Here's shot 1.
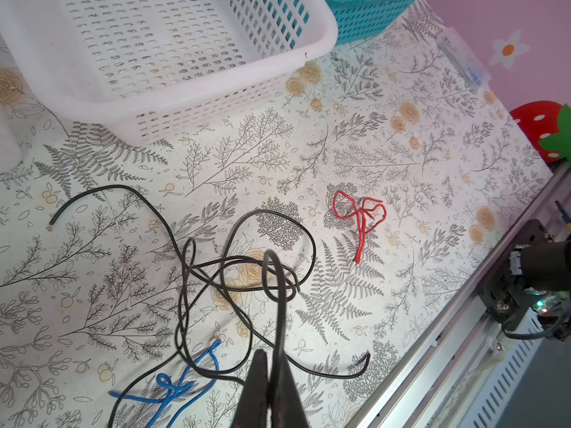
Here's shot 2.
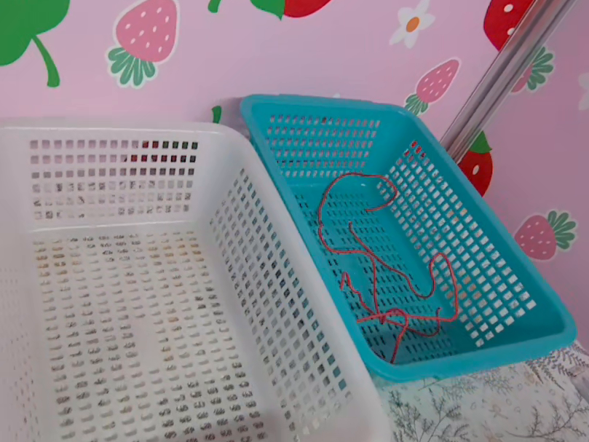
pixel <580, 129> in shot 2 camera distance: 74.0 cm
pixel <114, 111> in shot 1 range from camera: 15.6 cm
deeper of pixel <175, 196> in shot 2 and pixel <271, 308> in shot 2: pixel <175, 196> in shot 2
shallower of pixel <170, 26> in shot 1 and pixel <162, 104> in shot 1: pixel <162, 104> in shot 1
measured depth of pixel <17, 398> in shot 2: 30.1 cm
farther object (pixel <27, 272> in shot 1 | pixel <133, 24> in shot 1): pixel <133, 24> in shot 1
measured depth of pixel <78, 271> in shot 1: 20.8 cm
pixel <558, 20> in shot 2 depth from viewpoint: 75.9 cm
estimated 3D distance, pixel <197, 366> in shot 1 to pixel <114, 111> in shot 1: 21.2 cm
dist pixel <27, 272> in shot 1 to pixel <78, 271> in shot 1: 3.9 cm
